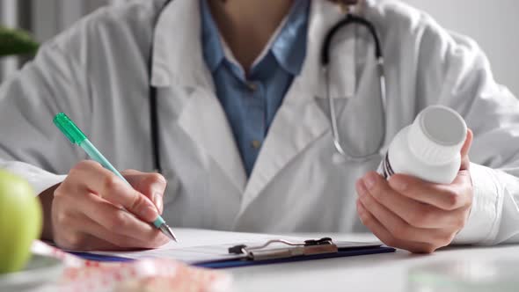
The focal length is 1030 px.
How about the bottle cap, does it exceed 0.1 m across? True or false?
false
Which sits in front relative to the camera, the teal pen at pixel (99, 158) or the bottle cap? Answer in a sentence.
Pretty sure it's the bottle cap.
For my lab report, what is the width of the white pill bottle? Tell me briefly.
Around 0.056 m across.
